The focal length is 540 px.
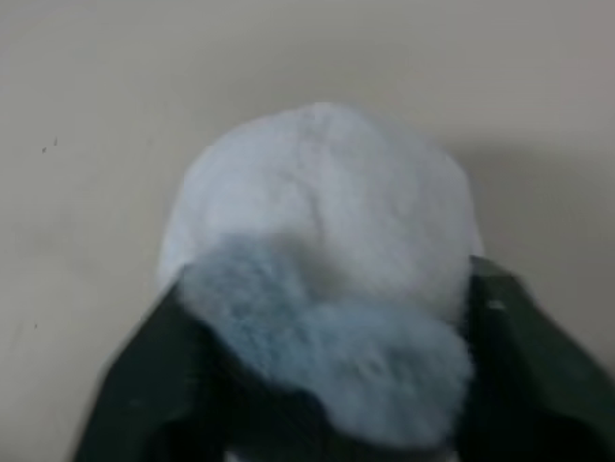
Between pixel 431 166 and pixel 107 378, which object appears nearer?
pixel 107 378

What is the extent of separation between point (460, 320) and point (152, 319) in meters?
0.042

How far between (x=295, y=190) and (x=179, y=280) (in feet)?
0.068

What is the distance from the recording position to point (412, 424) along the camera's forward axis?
63 millimetres

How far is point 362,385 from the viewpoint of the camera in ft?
0.201

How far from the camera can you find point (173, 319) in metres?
0.069

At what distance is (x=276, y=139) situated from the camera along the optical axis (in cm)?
8.7

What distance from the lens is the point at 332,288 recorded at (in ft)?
0.230

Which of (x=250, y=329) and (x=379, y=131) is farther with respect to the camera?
(x=379, y=131)

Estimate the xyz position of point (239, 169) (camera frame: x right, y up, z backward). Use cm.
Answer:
(-1.1, 1.0, -8.5)

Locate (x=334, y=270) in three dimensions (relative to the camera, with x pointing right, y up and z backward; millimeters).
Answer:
(3, -5, -71)

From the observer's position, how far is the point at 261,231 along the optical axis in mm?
74

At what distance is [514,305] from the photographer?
7.3 cm

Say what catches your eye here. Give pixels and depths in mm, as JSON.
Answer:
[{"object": "whitish puff", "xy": [323, 281], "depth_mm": 70}]

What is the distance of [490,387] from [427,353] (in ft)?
0.040

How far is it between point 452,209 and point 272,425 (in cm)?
4.1

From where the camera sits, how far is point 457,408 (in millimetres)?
67
